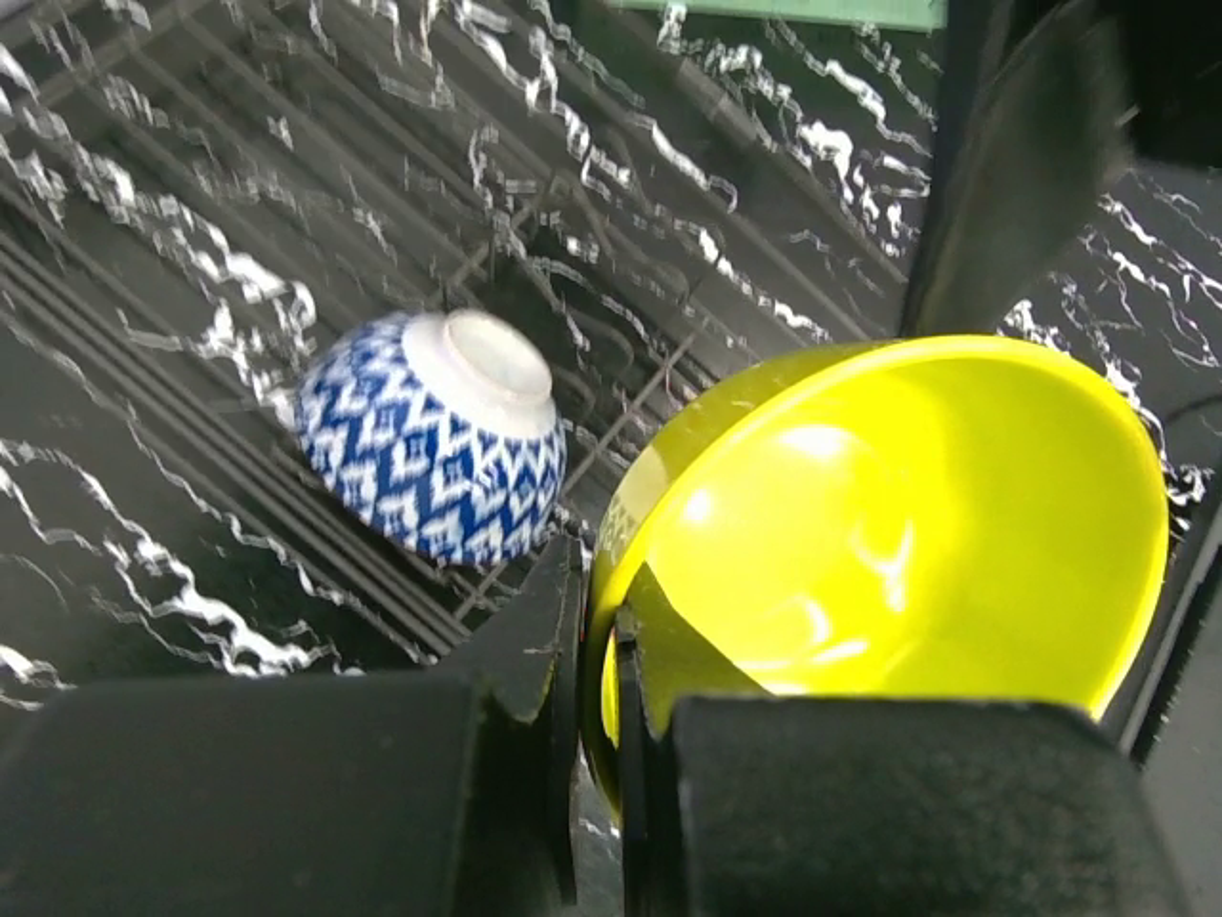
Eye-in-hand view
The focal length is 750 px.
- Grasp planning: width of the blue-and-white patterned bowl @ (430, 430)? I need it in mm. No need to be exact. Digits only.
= 99
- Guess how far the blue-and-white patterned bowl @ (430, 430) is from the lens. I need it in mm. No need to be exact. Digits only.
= 262
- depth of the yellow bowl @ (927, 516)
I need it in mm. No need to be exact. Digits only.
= 166
